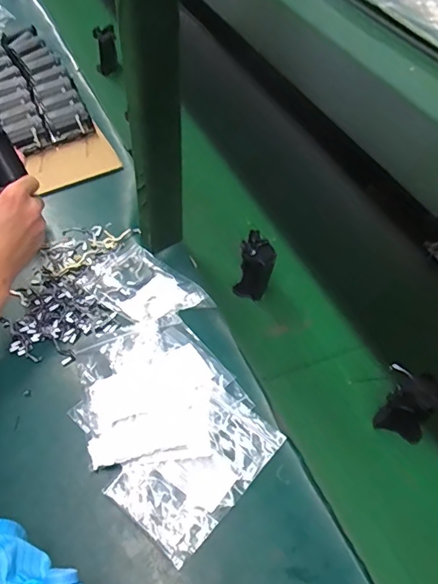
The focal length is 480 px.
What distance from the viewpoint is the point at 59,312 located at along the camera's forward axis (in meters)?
0.548

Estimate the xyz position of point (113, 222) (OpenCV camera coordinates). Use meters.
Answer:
(-0.145, -0.094, 0.646)

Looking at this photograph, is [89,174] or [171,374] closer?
[171,374]

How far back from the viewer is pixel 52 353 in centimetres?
51.8

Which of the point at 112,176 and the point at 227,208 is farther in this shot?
the point at 112,176

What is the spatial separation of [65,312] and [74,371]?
80 mm

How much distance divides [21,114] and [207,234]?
14.94 inches

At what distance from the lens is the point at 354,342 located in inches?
22.17

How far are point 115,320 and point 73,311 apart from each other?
53mm

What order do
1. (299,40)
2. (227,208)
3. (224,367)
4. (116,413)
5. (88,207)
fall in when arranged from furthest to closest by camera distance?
(299,40) → (88,207) → (227,208) → (224,367) → (116,413)

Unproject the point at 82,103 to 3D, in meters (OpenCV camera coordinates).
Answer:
(-0.218, -0.298, 0.760)

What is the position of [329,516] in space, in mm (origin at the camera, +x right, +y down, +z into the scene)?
(98, 202, 428)

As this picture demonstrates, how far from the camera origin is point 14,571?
23.4 cm

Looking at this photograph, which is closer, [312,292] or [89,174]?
[312,292]

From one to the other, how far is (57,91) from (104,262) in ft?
1.163

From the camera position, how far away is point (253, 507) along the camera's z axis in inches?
16.79

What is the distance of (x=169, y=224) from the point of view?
579 mm

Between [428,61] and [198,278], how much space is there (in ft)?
2.294

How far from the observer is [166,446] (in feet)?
1.466

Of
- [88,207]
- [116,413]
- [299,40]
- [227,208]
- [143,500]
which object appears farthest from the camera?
[299,40]

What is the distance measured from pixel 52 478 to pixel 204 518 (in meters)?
0.148

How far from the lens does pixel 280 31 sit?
109.7cm

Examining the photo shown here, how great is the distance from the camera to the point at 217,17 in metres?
1.069
